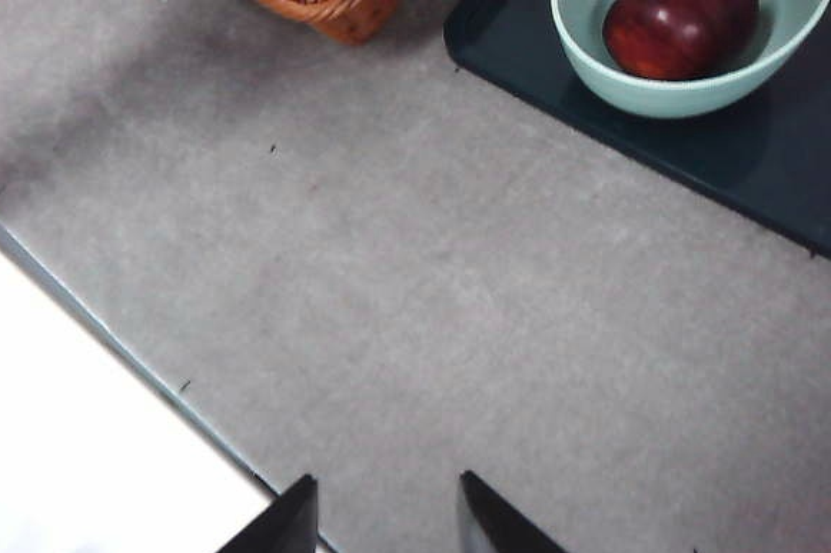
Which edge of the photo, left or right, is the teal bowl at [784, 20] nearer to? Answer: right
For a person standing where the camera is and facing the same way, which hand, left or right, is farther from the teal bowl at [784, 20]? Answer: left
